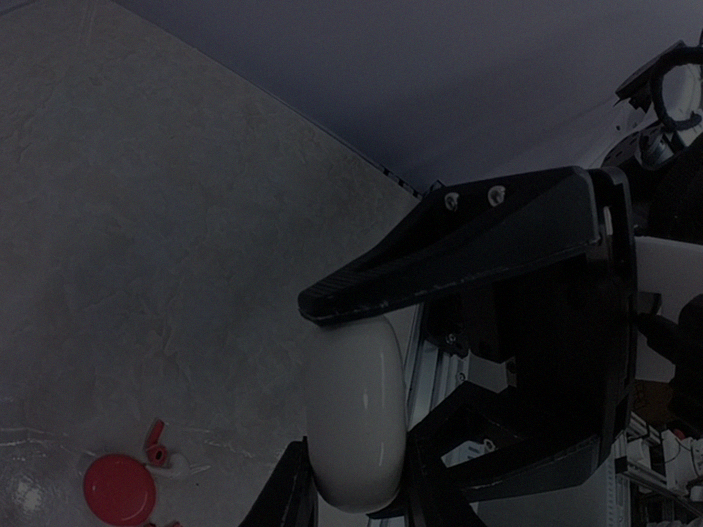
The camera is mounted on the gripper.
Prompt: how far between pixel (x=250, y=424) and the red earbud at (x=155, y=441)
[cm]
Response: 7.6

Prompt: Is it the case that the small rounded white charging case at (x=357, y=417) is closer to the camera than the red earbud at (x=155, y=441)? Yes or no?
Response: Yes.

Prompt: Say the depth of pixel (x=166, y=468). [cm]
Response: 21.9

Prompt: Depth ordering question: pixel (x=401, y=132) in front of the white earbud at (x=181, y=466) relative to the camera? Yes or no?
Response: No.

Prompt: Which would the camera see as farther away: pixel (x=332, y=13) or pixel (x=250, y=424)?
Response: pixel (x=332, y=13)

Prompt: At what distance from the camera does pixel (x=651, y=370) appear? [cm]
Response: 10.3

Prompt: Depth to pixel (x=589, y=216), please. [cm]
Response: 9.1

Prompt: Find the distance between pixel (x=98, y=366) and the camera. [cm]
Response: 22.9

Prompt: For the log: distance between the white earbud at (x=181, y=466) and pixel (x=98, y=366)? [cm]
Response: 9.2

